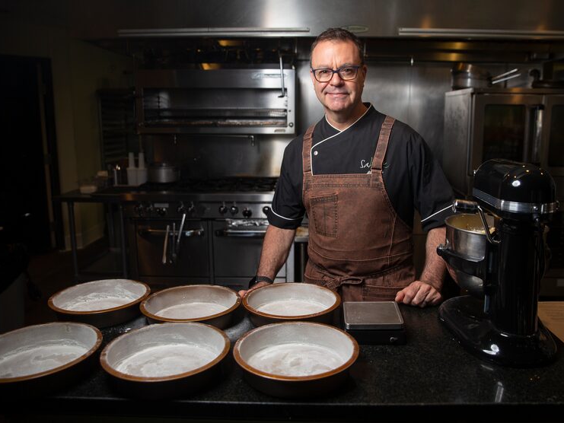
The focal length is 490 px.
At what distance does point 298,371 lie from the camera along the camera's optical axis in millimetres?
1225

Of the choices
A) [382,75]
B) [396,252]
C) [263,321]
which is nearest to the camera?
[263,321]

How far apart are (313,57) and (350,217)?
0.70 meters

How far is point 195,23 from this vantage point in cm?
409

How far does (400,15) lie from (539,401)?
11.6ft

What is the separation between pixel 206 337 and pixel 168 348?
109 mm

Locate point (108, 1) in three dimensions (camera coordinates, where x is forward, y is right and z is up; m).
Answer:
(4.06, -1.43, 1.73)

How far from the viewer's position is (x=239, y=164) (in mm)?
4939

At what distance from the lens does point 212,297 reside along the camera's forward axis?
5.35 ft

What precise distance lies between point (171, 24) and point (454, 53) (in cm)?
264

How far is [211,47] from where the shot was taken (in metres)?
4.50

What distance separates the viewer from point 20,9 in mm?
5108

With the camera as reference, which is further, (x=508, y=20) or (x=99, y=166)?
(x=99, y=166)

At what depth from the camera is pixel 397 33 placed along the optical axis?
13.1 feet

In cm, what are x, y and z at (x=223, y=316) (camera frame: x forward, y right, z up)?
(146, -17, -31)

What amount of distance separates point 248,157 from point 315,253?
2.79m

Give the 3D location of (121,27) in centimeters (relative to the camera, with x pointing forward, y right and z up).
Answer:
(409, -133, 153)

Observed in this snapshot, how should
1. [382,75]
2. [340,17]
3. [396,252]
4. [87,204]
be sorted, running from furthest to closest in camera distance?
[87,204] → [382,75] → [340,17] → [396,252]

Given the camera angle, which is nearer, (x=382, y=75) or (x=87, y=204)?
(x=382, y=75)

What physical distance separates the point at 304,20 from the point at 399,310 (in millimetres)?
3111

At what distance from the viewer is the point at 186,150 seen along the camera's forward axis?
16.1 feet

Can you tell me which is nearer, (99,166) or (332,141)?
(332,141)

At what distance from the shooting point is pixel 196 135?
4.84 m
